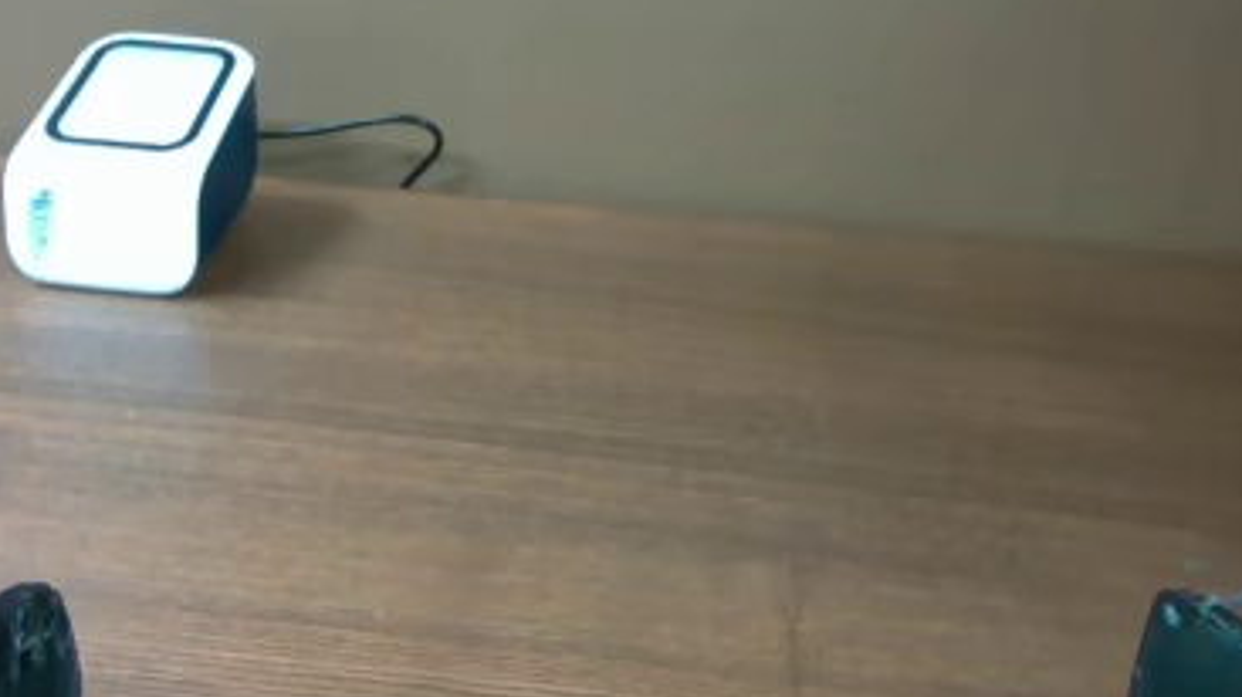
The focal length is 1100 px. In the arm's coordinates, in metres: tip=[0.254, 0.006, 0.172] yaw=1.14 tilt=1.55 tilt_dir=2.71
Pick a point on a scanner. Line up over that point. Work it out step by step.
Scanner: at (133, 164)
Where the gripper would land: below the image
Offset right in the image ≈ -0.204 m
Offset up in the image ≈ 0.381 m
Image right, in the arm's axes = (cos(yaw), sin(yaw)) = (cos(1.14), sin(1.14)) = (0.418, 0.909)
Image up, in the arm's axes = (-sin(yaw), cos(yaw)) = (-0.909, 0.418)
Move = offset right × image right + offset up × image up = -0.204 × (0.418, 0.909) + 0.381 × (-0.909, 0.418) = (-0.432, -0.026) m
Goal = tip + move = (0.254, 0.006) + (-0.432, -0.026) = (-0.178, -0.020) m
Distance to move = √((-0.432)² + (-0.026)²) = 0.433 m
Lined up before the move (within 0.02 m)? 0.433 ≥ 0.02, so no
